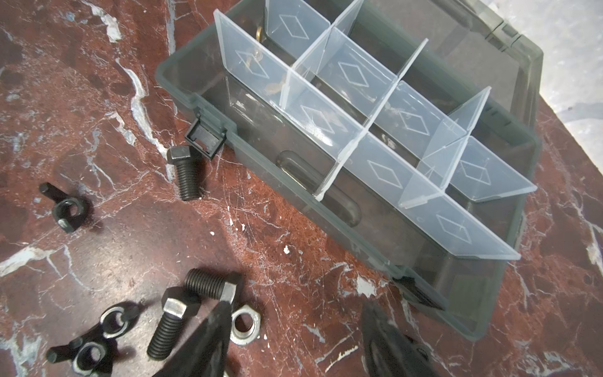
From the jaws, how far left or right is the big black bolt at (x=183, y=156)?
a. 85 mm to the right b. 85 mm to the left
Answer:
b
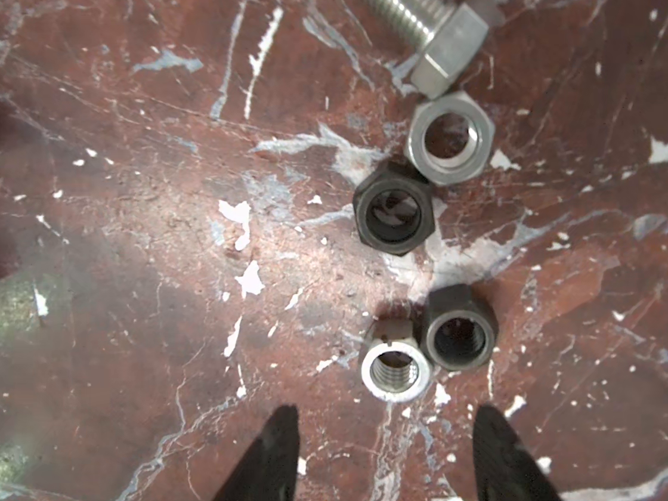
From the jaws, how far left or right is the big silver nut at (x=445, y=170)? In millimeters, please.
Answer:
20 mm to the right
